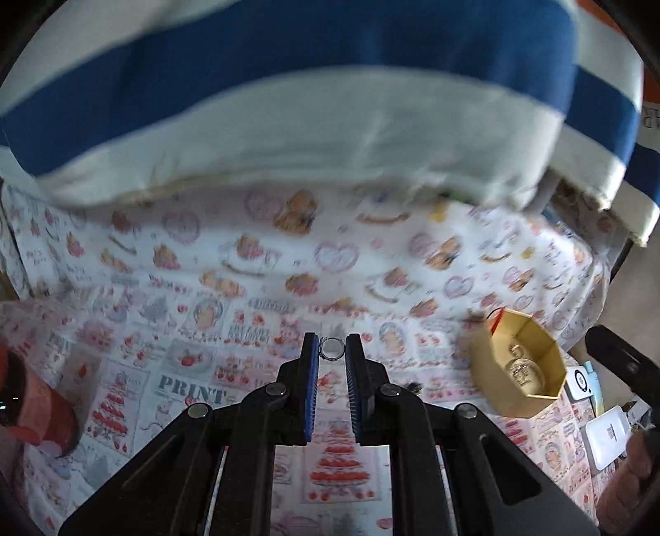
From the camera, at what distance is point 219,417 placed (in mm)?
69

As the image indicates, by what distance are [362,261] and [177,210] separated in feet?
0.518

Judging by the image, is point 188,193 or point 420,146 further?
point 188,193

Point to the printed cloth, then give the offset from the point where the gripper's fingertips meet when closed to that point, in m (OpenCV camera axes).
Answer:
[256,264], offset (-0.061, -0.044, 0.079)

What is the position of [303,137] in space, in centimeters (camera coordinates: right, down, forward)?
(-0.9, -5.1, 8.4)

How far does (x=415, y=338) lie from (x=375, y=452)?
122mm

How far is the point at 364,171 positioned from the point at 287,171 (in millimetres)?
31

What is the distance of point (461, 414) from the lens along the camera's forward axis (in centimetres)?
6.4

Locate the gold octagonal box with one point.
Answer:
(491, 371)

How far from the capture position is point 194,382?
156mm

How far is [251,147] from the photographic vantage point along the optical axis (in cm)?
8.9

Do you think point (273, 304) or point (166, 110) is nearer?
point (166, 110)

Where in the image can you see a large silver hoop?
[524, 373]

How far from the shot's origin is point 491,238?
197 millimetres

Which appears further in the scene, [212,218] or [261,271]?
[261,271]

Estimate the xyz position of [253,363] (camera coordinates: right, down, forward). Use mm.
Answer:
(-58, 68, 182)

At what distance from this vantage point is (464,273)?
0.225 metres

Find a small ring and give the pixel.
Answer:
(332, 349)

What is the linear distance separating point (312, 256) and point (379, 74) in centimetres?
15.5

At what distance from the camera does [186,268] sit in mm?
208

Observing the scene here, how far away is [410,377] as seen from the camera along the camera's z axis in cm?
20.3

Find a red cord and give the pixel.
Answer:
(493, 330)
